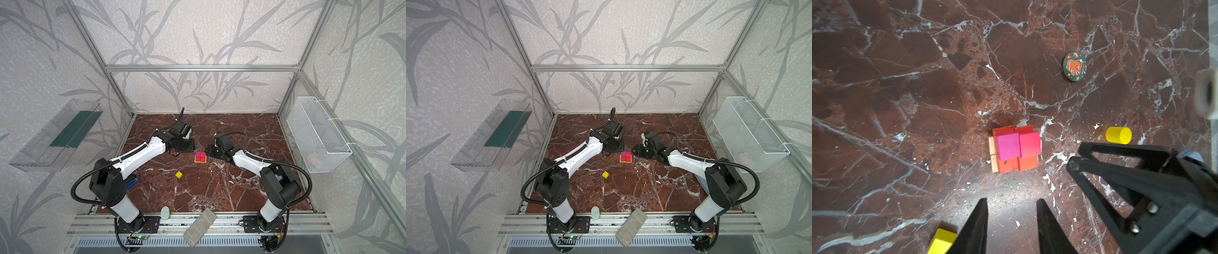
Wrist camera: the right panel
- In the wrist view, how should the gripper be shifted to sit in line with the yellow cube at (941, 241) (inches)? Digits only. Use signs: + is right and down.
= [-3.8, 5.0]
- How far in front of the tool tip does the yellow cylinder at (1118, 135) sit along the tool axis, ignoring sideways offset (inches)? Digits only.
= 6.6
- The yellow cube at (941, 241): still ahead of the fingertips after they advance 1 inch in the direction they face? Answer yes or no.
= yes
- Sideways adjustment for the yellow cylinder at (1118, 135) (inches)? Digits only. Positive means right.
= 7.8
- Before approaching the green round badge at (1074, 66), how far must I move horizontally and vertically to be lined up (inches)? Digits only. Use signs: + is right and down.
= [4.4, -2.5]
